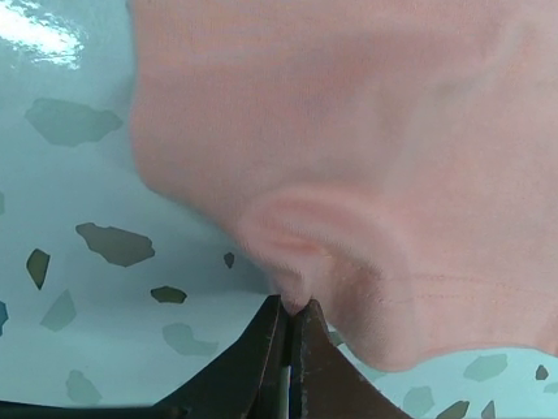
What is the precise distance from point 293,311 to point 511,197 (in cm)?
8.3

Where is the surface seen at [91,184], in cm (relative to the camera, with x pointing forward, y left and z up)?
(13.5, 4.8, 0.6)

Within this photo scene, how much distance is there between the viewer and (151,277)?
150 millimetres

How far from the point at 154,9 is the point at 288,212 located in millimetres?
61

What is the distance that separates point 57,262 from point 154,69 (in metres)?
0.060

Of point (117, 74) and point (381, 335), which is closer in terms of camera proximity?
point (117, 74)

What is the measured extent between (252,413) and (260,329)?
0.140 ft

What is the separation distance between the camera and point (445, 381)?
0.642ft

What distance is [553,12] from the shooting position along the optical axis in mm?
133

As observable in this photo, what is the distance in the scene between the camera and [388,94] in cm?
13.4

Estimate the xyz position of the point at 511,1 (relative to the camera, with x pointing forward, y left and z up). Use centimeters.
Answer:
(12.9, -6.1, 5.4)

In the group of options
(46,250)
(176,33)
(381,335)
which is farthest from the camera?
(381,335)

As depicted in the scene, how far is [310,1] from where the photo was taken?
122mm

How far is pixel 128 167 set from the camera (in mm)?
134

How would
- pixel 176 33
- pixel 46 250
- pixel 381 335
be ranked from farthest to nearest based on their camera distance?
1. pixel 381 335
2. pixel 46 250
3. pixel 176 33

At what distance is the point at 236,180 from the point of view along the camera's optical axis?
137 millimetres

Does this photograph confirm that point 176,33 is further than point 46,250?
No

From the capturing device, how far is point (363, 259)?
6.06 inches

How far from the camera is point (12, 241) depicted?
13.8 cm

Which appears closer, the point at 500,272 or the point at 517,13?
the point at 517,13

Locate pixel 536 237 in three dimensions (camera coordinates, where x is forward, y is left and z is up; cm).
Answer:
(16.7, -8.8, -1.0)

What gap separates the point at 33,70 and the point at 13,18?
0.037ft

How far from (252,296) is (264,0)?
0.086m
